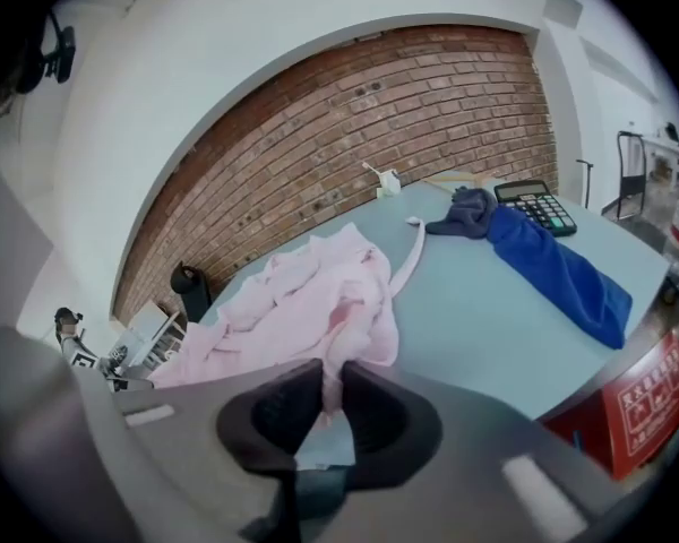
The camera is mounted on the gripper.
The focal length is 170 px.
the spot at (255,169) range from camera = 66cm.
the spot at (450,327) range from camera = 16cm.
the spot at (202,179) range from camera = 67cm.
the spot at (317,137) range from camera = 60cm.
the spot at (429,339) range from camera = 17cm.
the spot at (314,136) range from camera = 60cm.
